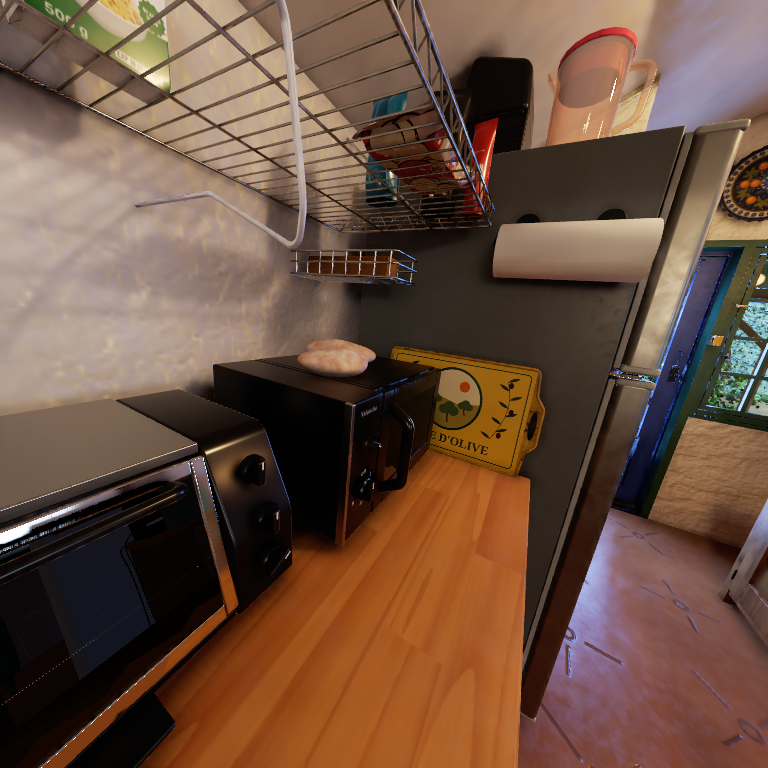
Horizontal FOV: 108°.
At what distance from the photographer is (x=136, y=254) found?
46.6 centimetres

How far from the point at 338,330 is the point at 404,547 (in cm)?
71.0

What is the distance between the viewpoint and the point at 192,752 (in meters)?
0.253

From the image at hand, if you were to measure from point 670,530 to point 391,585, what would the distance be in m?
2.717

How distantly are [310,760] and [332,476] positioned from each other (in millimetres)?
278

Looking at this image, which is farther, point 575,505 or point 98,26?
point 575,505

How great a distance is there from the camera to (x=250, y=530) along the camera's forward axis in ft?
1.134

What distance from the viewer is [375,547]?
19.40 inches

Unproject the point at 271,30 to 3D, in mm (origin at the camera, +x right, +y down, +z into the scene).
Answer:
(-231, -727, 572)

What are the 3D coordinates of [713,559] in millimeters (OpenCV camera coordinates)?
(2117, 1128, 1786)

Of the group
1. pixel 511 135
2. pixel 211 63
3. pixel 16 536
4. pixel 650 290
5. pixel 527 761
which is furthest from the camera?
pixel 527 761

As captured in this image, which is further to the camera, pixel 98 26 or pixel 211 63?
pixel 211 63

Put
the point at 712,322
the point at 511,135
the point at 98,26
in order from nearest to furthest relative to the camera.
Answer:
the point at 98,26, the point at 511,135, the point at 712,322

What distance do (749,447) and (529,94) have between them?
2.558 m

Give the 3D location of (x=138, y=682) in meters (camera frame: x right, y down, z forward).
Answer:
(-0.223, 0.271, 0.253)

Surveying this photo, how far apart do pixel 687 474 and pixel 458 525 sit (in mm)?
2475

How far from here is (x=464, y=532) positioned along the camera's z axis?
55.0 cm

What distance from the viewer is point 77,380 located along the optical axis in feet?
1.427

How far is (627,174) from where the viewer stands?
589 mm

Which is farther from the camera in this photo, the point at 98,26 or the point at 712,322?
the point at 712,322

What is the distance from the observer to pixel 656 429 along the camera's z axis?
2.094m

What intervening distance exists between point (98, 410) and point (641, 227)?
92.4 cm

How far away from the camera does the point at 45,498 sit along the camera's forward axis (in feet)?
0.732
